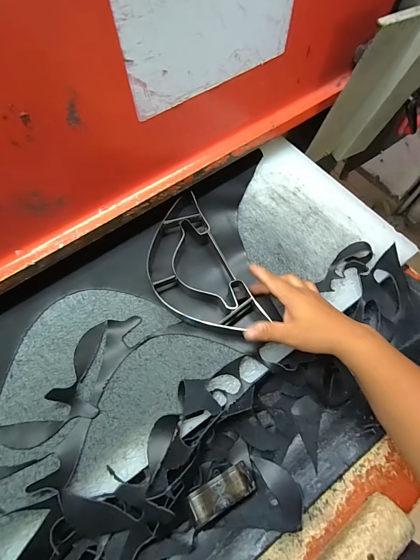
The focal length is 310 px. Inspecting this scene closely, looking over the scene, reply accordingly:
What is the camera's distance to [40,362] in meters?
0.422

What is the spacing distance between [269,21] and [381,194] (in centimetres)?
166.9

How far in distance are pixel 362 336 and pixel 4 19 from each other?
17.56 inches

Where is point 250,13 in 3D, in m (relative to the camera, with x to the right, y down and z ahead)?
(0.048, -0.318, 0.368)

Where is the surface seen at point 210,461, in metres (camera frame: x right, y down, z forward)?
(0.001, 0.231, 0.393)

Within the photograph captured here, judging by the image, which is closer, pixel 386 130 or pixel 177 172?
pixel 177 172

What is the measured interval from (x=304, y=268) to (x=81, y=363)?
0.356 meters

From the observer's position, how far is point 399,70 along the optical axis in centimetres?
50.3

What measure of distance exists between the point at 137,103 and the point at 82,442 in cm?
41.1

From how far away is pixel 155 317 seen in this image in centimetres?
45.1

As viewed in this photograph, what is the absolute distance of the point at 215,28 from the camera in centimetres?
35.4

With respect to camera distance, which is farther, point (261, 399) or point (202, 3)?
point (261, 399)

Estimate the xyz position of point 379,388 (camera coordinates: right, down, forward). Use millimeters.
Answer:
(182, 117, 333)

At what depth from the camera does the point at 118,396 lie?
1.323 ft

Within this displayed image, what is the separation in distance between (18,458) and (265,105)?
2.012 ft

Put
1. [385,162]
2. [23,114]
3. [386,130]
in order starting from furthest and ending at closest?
[385,162] → [386,130] → [23,114]

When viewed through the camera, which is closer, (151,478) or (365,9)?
(151,478)

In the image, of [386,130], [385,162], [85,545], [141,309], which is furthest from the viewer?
[385,162]

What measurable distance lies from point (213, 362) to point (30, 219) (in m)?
0.302

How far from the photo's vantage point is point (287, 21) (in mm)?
410

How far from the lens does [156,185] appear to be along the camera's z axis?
46.6cm

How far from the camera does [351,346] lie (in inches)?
13.48

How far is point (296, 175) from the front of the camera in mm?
572
